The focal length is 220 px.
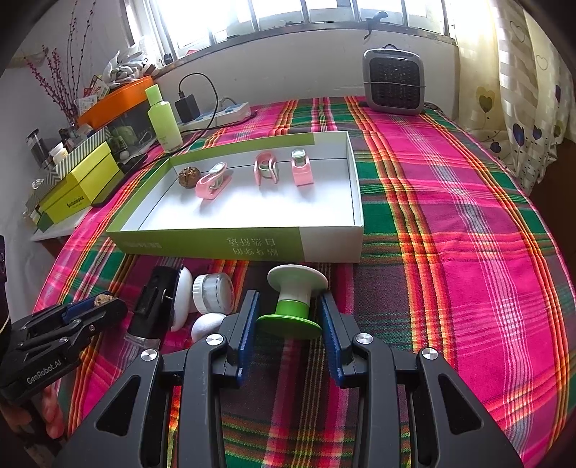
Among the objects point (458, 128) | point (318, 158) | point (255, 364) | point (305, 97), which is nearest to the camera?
point (255, 364)

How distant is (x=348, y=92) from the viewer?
50.4cm

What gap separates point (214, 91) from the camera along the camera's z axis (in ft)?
1.780

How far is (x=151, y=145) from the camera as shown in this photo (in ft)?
1.681

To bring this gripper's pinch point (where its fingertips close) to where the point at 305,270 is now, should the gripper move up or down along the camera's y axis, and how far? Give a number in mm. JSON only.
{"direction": "up", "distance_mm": 22}

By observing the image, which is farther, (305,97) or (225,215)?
(305,97)

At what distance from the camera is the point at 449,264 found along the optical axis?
12.8cm

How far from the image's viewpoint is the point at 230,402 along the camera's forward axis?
10.0 centimetres

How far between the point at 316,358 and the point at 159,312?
108mm

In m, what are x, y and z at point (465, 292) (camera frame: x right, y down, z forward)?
(0.123, 0.035, 0.111)

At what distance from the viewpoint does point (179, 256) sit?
179 millimetres

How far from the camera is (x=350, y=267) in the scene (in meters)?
0.147

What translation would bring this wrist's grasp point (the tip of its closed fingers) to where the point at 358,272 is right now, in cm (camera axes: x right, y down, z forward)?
(4.7, -1.6, 1.4)

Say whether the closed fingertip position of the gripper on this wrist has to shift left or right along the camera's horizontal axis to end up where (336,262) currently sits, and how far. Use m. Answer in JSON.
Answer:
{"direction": "right", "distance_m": 0.034}

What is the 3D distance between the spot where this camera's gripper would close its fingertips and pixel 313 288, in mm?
22

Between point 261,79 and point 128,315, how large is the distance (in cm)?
64.5

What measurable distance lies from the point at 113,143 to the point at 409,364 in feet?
2.612

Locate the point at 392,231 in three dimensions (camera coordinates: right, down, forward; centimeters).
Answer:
(8.3, -0.8, 15.9)

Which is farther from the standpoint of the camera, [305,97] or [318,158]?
[305,97]

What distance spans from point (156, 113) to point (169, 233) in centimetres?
34.9

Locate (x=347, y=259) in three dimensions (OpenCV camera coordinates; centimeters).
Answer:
(4.1, 1.2, 14.5)

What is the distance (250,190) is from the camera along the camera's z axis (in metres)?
0.227

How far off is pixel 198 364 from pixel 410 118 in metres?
0.460

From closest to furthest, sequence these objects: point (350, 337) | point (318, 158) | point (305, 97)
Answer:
point (350, 337)
point (318, 158)
point (305, 97)

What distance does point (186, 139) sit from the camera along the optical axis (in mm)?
432

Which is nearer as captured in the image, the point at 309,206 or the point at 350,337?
the point at 350,337

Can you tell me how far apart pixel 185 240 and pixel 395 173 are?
21.0 centimetres
